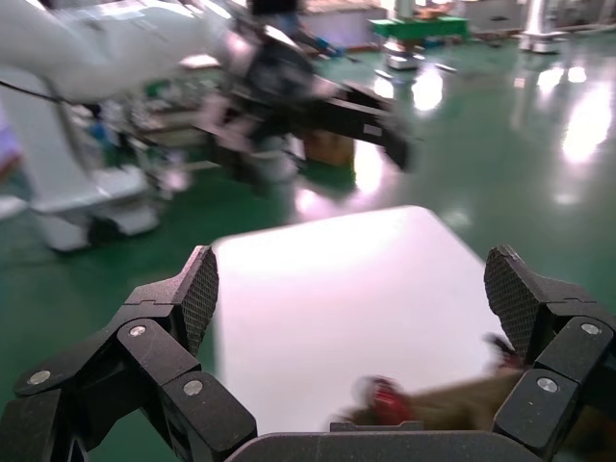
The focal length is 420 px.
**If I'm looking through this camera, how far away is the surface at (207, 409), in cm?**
It's 7.7 cm away.

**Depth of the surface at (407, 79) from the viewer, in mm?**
The surface at (407, 79) sits about 4708 mm away.

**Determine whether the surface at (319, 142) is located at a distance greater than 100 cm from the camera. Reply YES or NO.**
YES

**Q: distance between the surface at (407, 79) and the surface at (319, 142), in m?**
It's about 2.380 m.

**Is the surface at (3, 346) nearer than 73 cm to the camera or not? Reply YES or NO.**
NO

